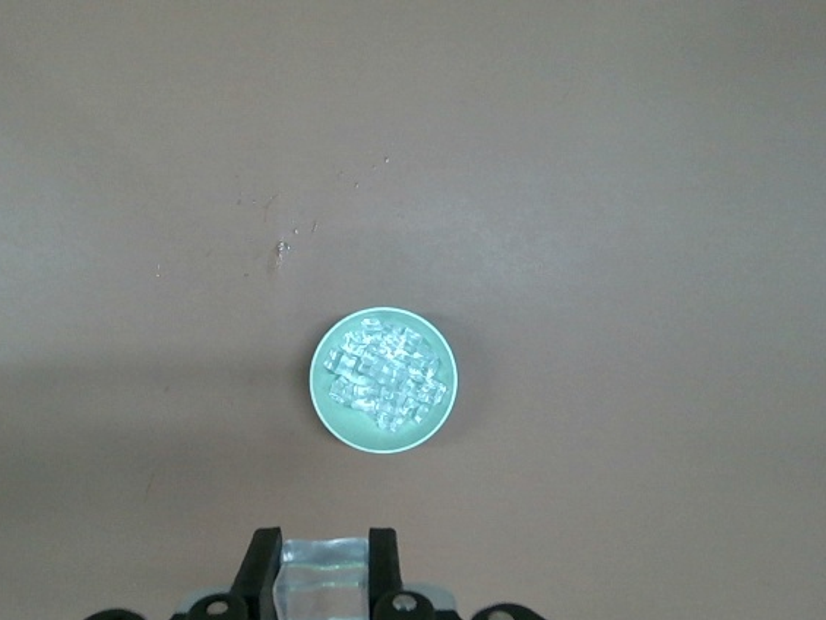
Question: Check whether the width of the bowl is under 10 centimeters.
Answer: no

